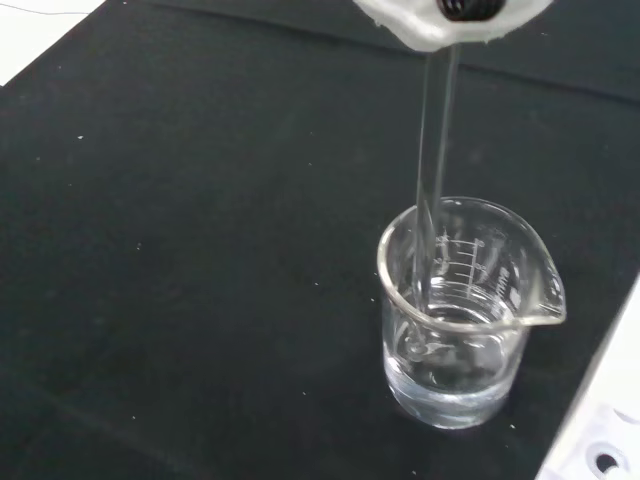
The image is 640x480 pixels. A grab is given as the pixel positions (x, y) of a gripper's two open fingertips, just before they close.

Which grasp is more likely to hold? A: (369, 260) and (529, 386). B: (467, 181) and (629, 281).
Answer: A

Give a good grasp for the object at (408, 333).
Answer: [[362, 281], [574, 317]]

